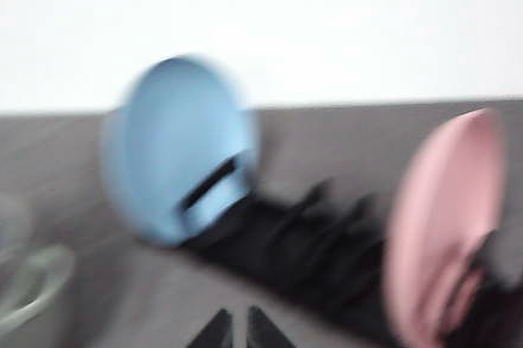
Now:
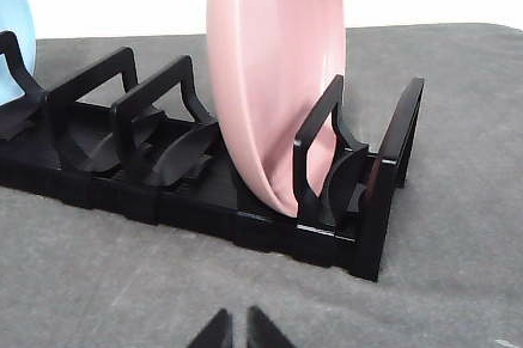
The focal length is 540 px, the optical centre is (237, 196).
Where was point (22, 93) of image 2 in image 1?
[243, 196]
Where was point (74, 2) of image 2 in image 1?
[267, 80]
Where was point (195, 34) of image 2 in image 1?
[365, 103]
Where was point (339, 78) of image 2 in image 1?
[482, 238]
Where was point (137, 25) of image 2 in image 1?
[316, 96]
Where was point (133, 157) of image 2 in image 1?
[323, 282]
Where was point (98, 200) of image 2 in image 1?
[296, 304]
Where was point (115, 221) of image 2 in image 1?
[307, 321]
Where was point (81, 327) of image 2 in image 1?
out of view
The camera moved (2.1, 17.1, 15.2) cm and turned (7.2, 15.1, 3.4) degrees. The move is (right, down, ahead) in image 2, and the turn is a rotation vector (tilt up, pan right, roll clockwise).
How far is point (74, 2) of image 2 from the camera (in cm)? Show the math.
In image 1: (267, 80)
Lens distortion: small
With the camera's turn undone = (267, 80) rotated by (-7.2, -15.1, -3.4) degrees = (119, 151)
Shift in y = 151 - 2 = 149 px
Pixels from centre = 151 - 196 = -45 px
Depth = (focal length * move down - pixels from centre * move ahead) / shift = (540 * 17.1 - (-45) * 15.2) / 149 = (9234 - (-684)) / 149 = 9918 / 149 = 66.6 cm
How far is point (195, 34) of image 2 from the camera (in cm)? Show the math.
In image 1: (365, 103)
Lens distortion: small
With the camera's turn undone = (365, 103) rotated by (-7.2, -15.1, -3.4) degrees = (216, 171)
Shift in y = 171 - 34 = 137 px
Pixels from centre = 171 - 196 = -25 px
Depth = (focal length * move down - pixels from centre * move ahead) / shift = (540 * 17.1 - (-25) * 15.2) / 137 = (9234 - (-380)) / 137 = 9614 / 137 = 70.2 cm
